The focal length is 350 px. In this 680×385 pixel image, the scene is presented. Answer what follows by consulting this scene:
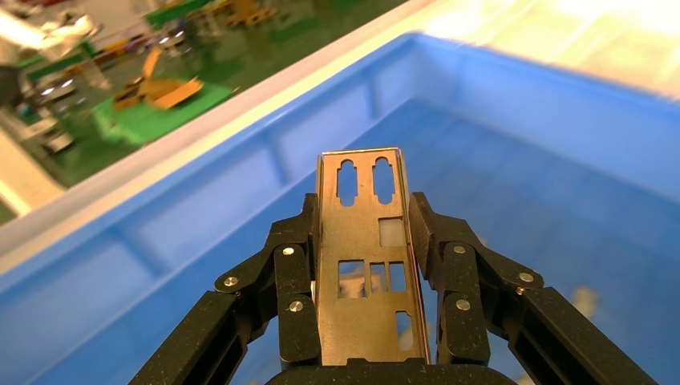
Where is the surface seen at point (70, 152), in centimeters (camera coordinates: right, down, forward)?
(-204.2, -33.3, 260.6)

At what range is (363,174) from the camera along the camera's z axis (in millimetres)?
178

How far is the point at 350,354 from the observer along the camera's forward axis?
0.13 metres

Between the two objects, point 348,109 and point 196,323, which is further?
point 348,109

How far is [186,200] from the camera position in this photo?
236 millimetres

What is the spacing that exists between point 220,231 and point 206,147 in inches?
4.62

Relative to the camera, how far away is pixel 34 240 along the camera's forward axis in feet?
0.94

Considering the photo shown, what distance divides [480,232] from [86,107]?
11.678 ft

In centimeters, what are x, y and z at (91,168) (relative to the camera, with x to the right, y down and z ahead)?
(-169.8, -19.6, 235.1)

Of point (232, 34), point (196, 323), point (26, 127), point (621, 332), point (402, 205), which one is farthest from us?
point (232, 34)

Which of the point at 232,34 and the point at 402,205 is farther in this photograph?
the point at 232,34

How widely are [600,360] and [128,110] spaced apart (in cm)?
254.6

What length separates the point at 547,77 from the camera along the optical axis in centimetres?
28.2

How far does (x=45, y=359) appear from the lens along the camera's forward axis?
21.2 cm

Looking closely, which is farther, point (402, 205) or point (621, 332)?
point (621, 332)

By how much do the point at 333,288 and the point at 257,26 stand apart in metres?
3.95

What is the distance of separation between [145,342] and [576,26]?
1.992ft

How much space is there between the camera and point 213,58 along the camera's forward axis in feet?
10.05

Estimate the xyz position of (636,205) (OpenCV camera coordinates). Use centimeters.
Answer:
(22.6, 0.7, 26.4)

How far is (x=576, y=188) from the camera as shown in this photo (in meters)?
0.28

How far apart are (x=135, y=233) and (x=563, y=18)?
587 mm

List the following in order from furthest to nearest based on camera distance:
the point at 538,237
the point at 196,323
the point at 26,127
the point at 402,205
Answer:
the point at 26,127 > the point at 538,237 > the point at 402,205 > the point at 196,323

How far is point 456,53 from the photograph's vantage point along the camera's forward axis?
32.2cm
